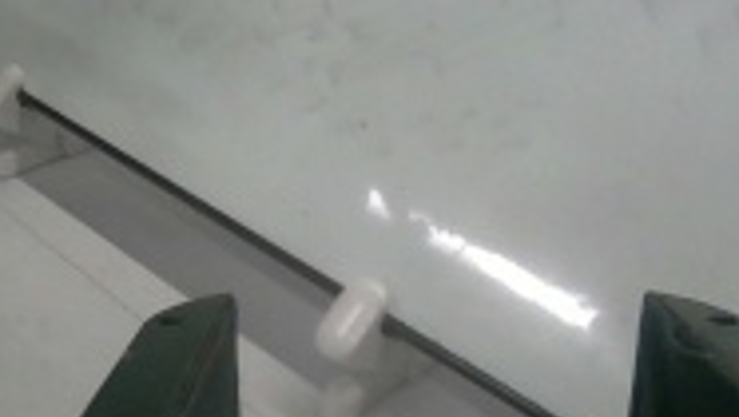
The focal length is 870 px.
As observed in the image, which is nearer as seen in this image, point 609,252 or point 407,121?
point 609,252

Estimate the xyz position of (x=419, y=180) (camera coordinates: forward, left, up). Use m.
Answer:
(0.227, -0.013, 0.007)

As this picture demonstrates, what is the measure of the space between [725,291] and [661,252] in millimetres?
16

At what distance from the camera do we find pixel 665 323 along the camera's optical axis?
92 millimetres

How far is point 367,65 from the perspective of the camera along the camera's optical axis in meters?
0.249

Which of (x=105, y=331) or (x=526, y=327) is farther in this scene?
(x=105, y=331)

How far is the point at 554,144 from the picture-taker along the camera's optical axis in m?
0.215

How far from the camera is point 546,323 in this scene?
0.198m

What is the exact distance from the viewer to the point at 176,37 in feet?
0.936

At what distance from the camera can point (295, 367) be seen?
241 mm

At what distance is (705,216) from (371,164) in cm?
8.6

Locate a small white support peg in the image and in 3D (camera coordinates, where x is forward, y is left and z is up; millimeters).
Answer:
(347, 331), at (210, 5, -30)

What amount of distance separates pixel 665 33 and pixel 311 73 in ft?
0.318

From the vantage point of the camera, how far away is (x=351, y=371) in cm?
22.5

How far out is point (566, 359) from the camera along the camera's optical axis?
19.3 cm

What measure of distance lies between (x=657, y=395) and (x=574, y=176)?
0.407ft

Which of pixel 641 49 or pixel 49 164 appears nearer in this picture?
pixel 641 49

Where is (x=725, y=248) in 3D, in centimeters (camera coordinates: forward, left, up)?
(18.9, -7.8, -0.9)
